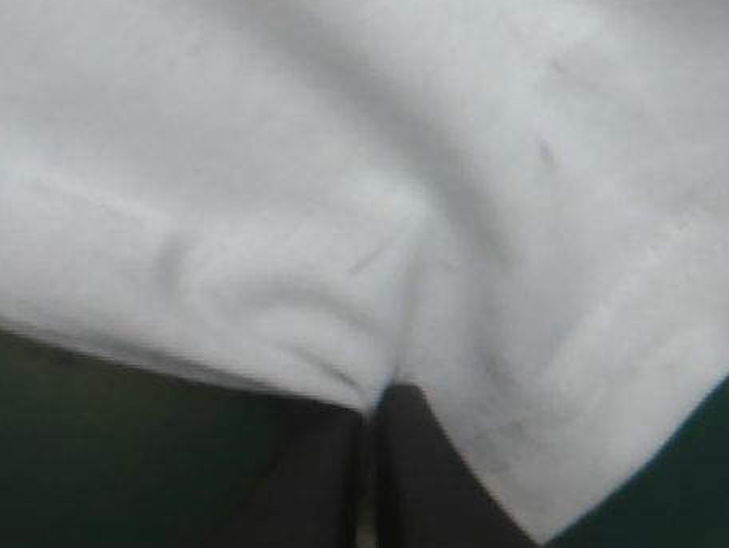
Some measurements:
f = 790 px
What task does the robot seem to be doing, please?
Gripping or handling a cloth
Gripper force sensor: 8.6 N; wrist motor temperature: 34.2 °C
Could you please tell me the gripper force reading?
The gripper force reading is 8.6 N.
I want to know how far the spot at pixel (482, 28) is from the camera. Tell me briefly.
Somewhere near 98 mm.
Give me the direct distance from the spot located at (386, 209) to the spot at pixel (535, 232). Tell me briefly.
Estimated: 21 mm.
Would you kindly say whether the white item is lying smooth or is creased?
Creased
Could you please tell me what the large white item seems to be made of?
It seems to be made of soft fabric.
